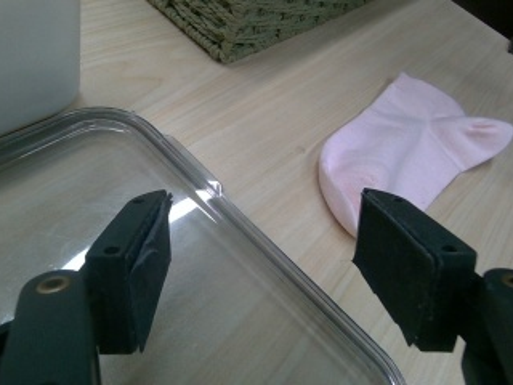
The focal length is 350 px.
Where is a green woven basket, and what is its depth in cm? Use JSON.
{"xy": [234, 28], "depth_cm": 20.9}
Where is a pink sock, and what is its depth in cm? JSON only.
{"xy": [401, 149], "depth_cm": 23.4}
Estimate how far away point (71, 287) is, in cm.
6.3
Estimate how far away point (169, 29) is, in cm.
23.6
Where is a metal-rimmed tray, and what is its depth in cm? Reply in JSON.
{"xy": [2, 212], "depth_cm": 13.9}
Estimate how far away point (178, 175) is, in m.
0.173
